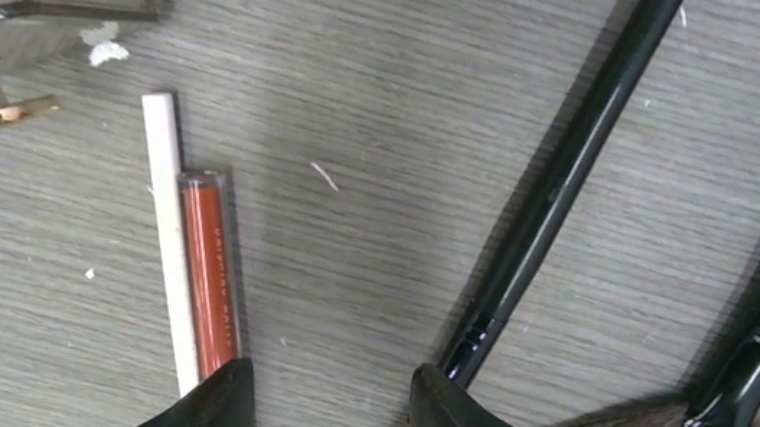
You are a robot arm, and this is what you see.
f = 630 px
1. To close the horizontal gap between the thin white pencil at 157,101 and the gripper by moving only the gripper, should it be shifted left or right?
left
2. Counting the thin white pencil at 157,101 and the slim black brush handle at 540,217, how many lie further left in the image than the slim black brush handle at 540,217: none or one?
one
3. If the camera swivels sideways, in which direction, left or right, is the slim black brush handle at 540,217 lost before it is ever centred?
left
